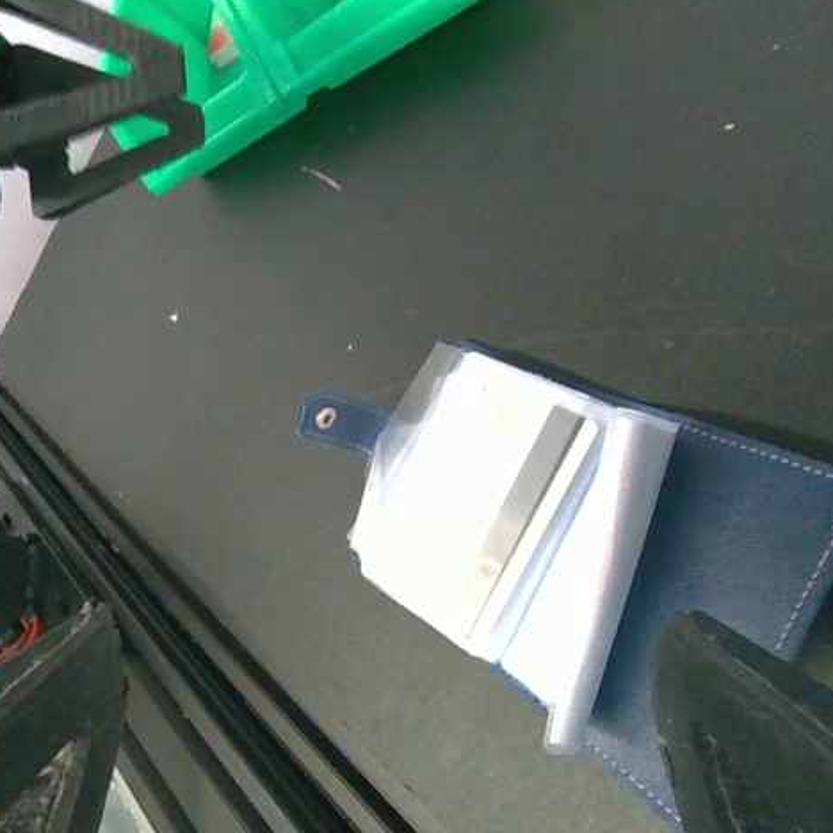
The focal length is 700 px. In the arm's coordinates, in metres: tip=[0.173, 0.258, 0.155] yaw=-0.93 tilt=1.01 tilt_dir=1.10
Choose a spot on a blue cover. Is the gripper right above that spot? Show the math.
Blue cover: pixel (757, 522)
Going straight down, the gripper lands at: (680, 682)
Offset right in the picture ≈ 0.031 m
Offset up in the picture ≈ 0.040 m
Picture right, in the arm's axes = (cos(yaw), sin(yaw)) = (cos(-0.93), sin(-0.93)) = (0.598, -0.802)
Picture up, in the arm's axes = (-sin(yaw), cos(yaw)) = (0.802, 0.598)
Move = offset right × picture right + offset up × picture up = 0.031 × (0.598, -0.802) + 0.040 × (0.802, 0.598) = (0.051, -0.001) m
Target = tip + move = (0.173, 0.258) + (0.051, -0.001) = (0.224, 0.257) m
Distance to move = √(0.051² + (-0.001)²) = 0.051 m
Lined up (within 0.02 m)? 0.051 ≥ 0.02, so no
